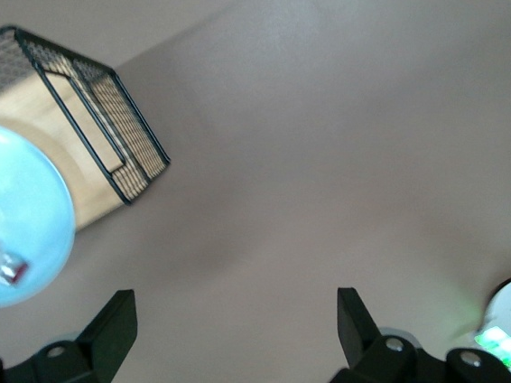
**Question:** The pale blue plate near <19, 197> lands on which side, right or left, if the image is flipped top-to-bottom?
**Answer:** left

**Question:** Is a left pan the correct fix for the pale blue plate near <19, 197> being off-centre?
**Answer:** yes

